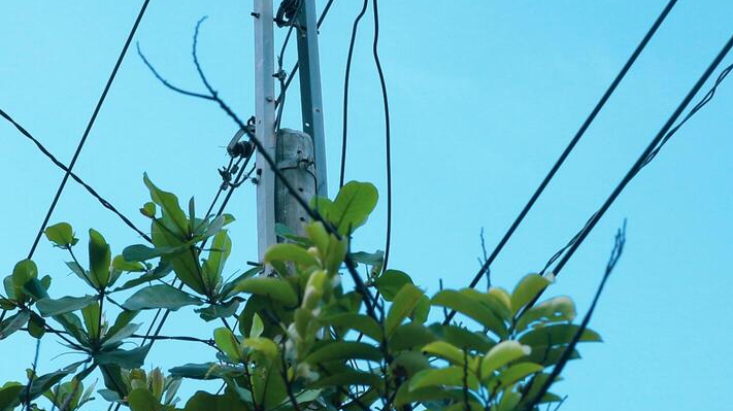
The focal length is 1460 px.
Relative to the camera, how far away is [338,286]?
2.34m

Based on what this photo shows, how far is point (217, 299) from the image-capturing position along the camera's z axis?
11.6 feet

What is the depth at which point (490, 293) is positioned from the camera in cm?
222

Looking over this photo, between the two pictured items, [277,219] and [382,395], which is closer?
[382,395]

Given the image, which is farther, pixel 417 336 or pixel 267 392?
pixel 267 392

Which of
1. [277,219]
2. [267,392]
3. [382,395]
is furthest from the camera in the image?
[277,219]

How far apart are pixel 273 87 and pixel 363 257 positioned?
1.37 meters

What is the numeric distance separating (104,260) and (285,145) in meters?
1.00

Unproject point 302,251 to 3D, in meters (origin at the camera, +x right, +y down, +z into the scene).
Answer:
(-0.10, 0.07, 2.27)

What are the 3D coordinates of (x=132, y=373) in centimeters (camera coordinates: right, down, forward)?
(-63, 46, 399)

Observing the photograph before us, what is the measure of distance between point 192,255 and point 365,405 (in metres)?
0.74

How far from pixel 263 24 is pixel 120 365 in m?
1.54

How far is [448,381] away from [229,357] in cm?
142

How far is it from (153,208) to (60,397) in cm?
70

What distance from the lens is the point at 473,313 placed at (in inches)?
88.5

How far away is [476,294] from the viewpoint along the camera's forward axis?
2236 millimetres

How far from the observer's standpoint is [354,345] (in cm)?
240

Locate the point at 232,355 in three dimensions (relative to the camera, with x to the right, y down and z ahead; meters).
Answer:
(-0.31, 0.35, 3.45)

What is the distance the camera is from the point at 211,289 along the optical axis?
3554 millimetres

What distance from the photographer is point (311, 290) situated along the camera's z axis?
216 centimetres

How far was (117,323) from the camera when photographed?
144 inches

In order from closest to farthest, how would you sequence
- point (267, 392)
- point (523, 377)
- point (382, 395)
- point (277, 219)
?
point (523, 377)
point (382, 395)
point (267, 392)
point (277, 219)
